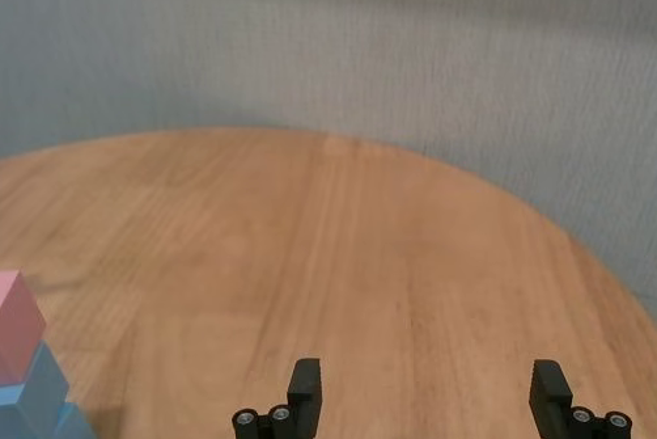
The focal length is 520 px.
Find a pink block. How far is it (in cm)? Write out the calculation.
Pixel: (9, 323)
Edge pixels: (9, 271), (9, 384)
Apparent span = 384 - 271 = 113 px
True span ~ 4.1 cm
Depth = focal length * true span / apparent span = 520 * 4.1 / 113 = 18.9 cm
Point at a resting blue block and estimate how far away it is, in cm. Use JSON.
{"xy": [16, 417], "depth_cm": 18.6}
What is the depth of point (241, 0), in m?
0.442
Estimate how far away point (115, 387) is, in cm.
25.9
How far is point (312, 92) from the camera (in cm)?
47.3
